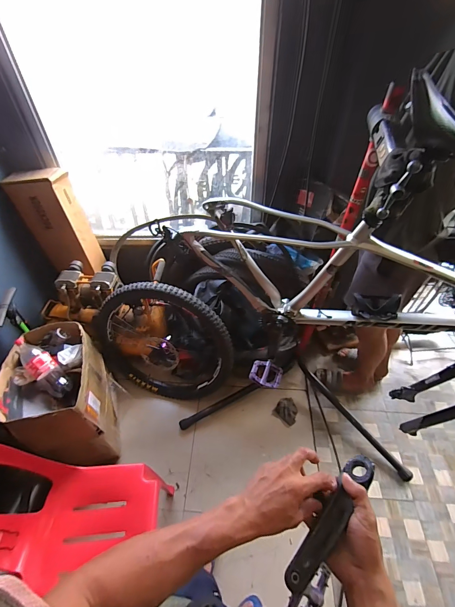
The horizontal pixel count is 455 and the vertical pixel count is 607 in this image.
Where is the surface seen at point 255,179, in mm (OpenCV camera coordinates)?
(134, -585, 1418)

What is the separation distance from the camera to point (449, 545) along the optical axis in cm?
117.3

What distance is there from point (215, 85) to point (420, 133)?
2.208 m

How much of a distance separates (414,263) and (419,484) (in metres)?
1.150

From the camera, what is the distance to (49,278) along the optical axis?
156.7cm

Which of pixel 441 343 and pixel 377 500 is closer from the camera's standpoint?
pixel 377 500

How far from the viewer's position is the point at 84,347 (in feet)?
4.138

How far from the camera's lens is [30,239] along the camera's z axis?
1.446 m

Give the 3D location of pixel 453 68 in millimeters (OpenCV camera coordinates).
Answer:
(515, -536, 683)

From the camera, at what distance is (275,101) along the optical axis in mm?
1185

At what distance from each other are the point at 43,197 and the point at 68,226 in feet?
0.491

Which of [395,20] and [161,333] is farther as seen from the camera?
[161,333]

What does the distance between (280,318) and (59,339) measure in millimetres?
987

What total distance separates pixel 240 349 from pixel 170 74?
81.59 inches

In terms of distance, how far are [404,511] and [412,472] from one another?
7.20 inches

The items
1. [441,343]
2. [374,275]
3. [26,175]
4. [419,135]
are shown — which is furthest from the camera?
[441,343]

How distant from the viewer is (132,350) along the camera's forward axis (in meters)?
1.543

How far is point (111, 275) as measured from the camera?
4.628ft

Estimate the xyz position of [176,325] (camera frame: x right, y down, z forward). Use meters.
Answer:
(-0.273, 0.117, 1.597)

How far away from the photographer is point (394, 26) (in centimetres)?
102.8

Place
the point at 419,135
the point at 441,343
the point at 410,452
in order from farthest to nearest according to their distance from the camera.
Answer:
the point at 441,343
the point at 410,452
the point at 419,135

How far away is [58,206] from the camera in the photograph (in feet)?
4.381

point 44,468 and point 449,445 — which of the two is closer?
point 44,468
